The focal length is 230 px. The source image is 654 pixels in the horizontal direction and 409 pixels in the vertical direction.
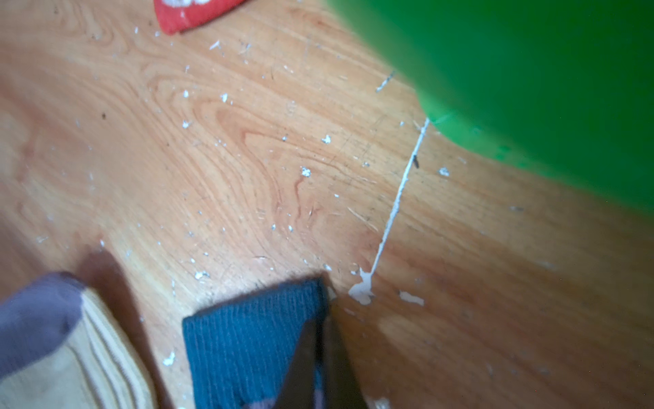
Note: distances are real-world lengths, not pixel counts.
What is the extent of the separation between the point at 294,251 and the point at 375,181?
0.162 feet

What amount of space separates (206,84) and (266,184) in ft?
0.230

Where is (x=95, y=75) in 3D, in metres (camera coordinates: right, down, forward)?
(-0.155, -0.080, 0.158)

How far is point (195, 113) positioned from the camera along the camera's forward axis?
0.441 ft

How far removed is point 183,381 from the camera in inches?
4.65

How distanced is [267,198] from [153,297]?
0.084 metres

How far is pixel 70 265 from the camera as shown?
0.145m

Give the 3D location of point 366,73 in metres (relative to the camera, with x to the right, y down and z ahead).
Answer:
(0.023, -0.058, 0.112)

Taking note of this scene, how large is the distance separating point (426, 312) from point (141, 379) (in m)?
0.146

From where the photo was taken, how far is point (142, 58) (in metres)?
0.149

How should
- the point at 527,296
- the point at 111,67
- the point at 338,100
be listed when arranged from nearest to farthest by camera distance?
the point at 527,296 < the point at 338,100 < the point at 111,67

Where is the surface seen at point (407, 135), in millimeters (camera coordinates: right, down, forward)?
(40, -27, 105)

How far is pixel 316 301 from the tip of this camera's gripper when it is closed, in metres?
0.011

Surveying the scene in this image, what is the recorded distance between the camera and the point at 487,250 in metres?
0.093

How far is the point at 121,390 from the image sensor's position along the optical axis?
120mm

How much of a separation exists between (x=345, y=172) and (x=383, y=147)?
2.0 cm

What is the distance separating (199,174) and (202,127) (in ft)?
0.084

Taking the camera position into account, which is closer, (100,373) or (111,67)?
(100,373)

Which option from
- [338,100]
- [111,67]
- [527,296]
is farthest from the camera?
[111,67]

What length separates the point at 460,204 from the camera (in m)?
0.097

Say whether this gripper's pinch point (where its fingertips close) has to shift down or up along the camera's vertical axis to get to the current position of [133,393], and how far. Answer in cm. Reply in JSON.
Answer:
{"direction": "down", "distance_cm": 4.3}

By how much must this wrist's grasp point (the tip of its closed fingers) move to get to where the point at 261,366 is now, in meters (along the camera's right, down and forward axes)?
(-0.026, 0.017, 0.004)

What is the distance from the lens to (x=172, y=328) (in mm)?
123

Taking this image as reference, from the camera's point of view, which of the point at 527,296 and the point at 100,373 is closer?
the point at 527,296

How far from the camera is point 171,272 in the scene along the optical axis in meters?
0.127

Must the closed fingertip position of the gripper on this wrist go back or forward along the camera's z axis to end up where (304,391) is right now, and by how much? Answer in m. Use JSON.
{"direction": "back", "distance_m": 0.034}
